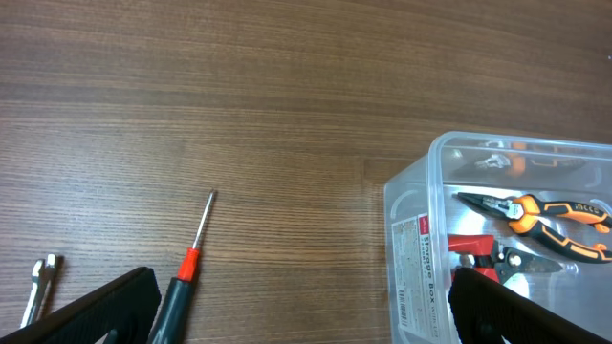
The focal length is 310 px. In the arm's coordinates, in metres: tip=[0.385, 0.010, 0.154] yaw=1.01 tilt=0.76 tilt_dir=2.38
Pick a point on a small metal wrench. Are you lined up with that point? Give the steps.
Small metal wrench: at (45, 268)
Where the gripper would land if lowered vertically: (266, 269)
Gap right in the image ~ -0.157 m
Gap up in the image ~ 0.000 m
Image right, in the arm's axes = (cos(yaw), sin(yaw)) = (cos(1.01), sin(1.01)) = (0.532, 0.847)
Image up, in the arm's axes = (-sin(yaw), cos(yaw)) = (-0.847, 0.532)
Move = gap right * image right + gap up * image up = -0.157 * (0.532, 0.847) + 0.000 * (-0.847, 0.532) = (-0.084, -0.133) m
Goal = tip + move = (0.385, 0.010) + (-0.084, -0.133) = (0.301, -0.123) m
Length of the move = sqrt((-0.084)**2 + (-0.133)**2) = 0.157 m
Lined up (within 0.02 m)? 0.157 >= 0.02, so no
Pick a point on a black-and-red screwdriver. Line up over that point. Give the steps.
Black-and-red screwdriver: at (168, 329)
Where the gripper would land if lowered vertically: (266, 269)
Gap right in the image ~ -0.067 m
Gap up in the image ~ -0.040 m
Image right, in the arm's axes = (cos(yaw), sin(yaw)) = (cos(1.01), sin(1.01)) = (0.532, 0.847)
Image up, in the arm's axes = (-sin(yaw), cos(yaw)) = (-0.847, 0.532)
Move = gap right * image right + gap up * image up = -0.067 * (0.532, 0.847) + (-0.040) * (-0.847, 0.532) = (-0.002, -0.078) m
Goal = tip + move = (0.385, 0.010) + (-0.002, -0.078) = (0.383, -0.068) m
Length of the move = sqrt((-0.002)**2 + (-0.078)**2) = 0.078 m
Lined up before moving (within 0.02 m)? 0.078 >= 0.02, so no
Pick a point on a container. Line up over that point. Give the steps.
Container: at (434, 219)
Where the gripper would land if lowered vertically: (266, 269)
Gap right in the image ~ 0.097 m
Gap up in the image ~ 0.032 m
Image right, in the arm's axes = (cos(yaw), sin(yaw)) = (cos(1.01), sin(1.01)) = (0.532, 0.847)
Image up, in the arm's axes = (-sin(yaw), cos(yaw)) = (-0.847, 0.532)
Move = gap right * image right + gap up * image up = 0.097 * (0.532, 0.847) + 0.032 * (-0.847, 0.532) = (0.025, 0.099) m
Goal = tip + move = (0.385, 0.010) + (0.025, 0.099) = (0.410, 0.109) m
Length of the move = sqrt(0.025**2 + 0.099**2) = 0.102 m
Lined up before moving (within 0.02 m)? 0.102 >= 0.02, so no
